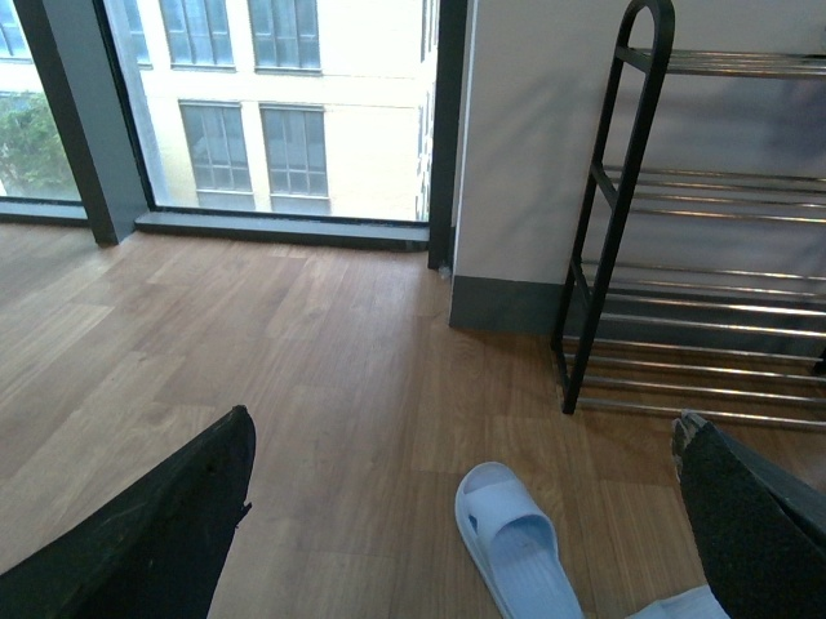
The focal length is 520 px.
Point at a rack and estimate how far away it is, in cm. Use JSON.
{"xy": [621, 206], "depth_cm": 57.6}
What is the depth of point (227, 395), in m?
0.831
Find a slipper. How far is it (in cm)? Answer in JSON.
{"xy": [516, 547], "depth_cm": 57.8}
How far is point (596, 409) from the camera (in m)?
0.806
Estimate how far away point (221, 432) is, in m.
0.087
